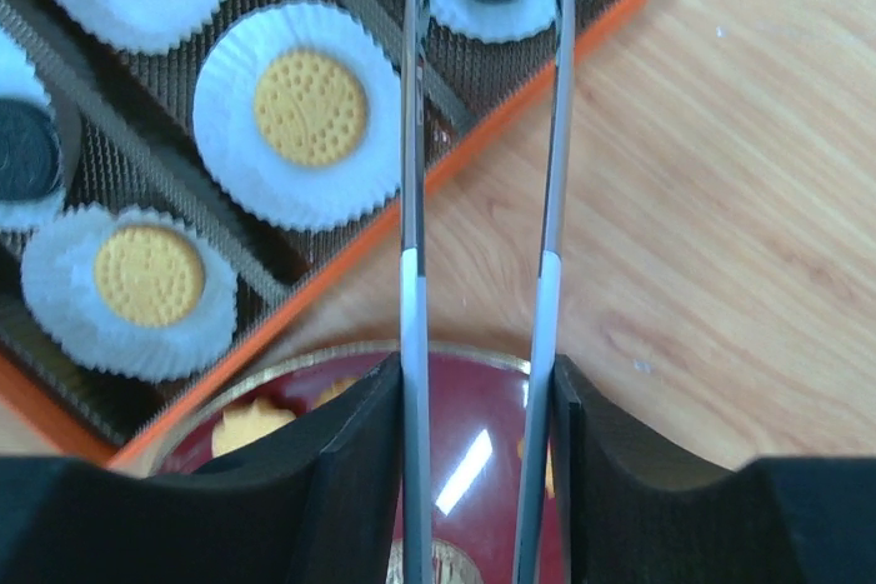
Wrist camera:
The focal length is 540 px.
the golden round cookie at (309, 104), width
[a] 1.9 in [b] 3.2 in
a
